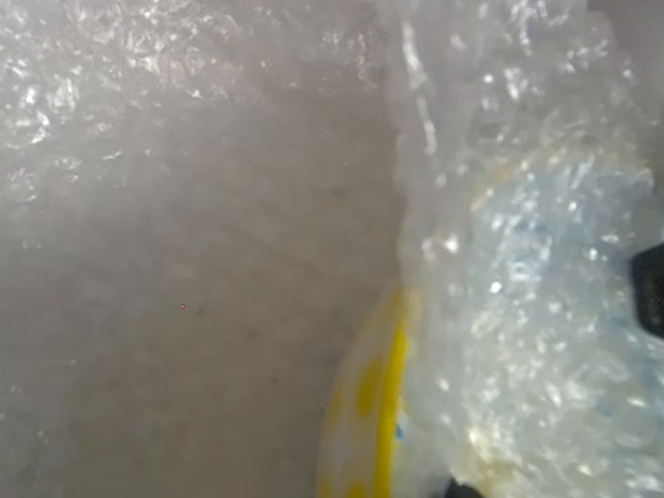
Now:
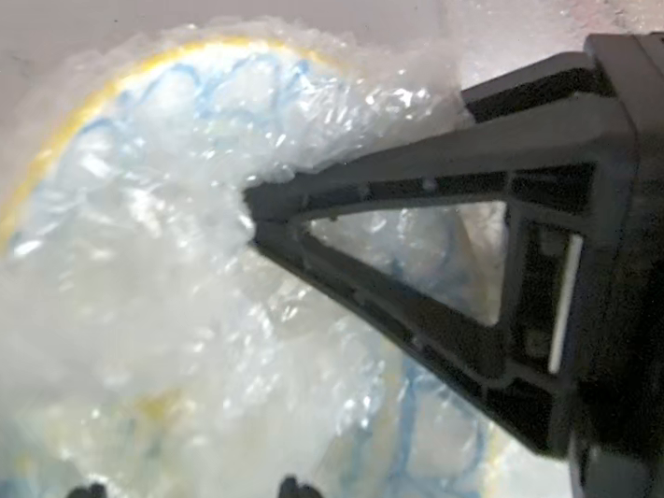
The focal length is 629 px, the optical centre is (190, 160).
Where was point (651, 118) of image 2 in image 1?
moved
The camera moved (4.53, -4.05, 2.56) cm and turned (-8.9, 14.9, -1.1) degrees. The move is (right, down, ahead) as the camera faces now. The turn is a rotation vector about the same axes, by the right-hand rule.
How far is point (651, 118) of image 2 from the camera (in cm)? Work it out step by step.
Same point in image 1: it moved, so can't triangulate
Depth by eye ≈ 10.3 cm
